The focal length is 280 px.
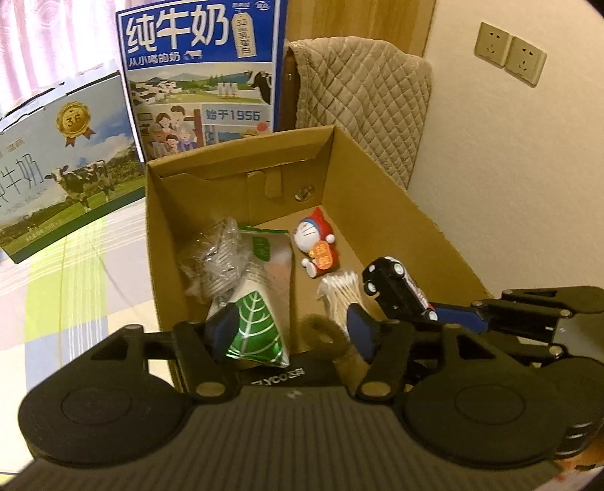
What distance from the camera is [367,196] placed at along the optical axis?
293 mm

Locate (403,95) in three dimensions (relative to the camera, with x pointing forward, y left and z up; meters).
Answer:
(0.565, -0.259, 0.341)

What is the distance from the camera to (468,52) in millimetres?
455

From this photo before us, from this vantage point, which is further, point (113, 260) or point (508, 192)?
point (508, 192)

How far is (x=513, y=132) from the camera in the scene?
0.452m

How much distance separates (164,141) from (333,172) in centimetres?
26.0

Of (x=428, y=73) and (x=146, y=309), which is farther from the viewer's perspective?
(x=428, y=73)

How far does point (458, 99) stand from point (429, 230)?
552 millimetres

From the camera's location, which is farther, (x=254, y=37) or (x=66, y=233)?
(x=66, y=233)

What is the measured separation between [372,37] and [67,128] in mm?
585

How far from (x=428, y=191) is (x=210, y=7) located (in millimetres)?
726

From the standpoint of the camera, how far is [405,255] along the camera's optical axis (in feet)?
0.852

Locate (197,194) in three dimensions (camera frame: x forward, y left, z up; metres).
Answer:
(0.297, 0.106, 0.051)

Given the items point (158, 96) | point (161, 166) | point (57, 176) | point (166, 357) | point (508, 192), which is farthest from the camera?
point (508, 192)

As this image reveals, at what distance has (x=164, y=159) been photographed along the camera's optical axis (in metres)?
0.249

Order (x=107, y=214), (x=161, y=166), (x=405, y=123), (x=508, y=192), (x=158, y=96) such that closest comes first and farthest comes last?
(x=161, y=166), (x=158, y=96), (x=107, y=214), (x=508, y=192), (x=405, y=123)

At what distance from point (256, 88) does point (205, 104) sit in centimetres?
7.4

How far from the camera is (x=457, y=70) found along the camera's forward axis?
507mm

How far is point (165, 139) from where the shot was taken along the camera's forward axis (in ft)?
1.252

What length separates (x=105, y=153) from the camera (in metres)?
0.304

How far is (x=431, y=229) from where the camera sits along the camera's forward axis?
217 mm

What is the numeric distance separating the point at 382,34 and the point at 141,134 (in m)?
0.531

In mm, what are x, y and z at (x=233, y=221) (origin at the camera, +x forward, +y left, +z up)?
(301, 66, 21)
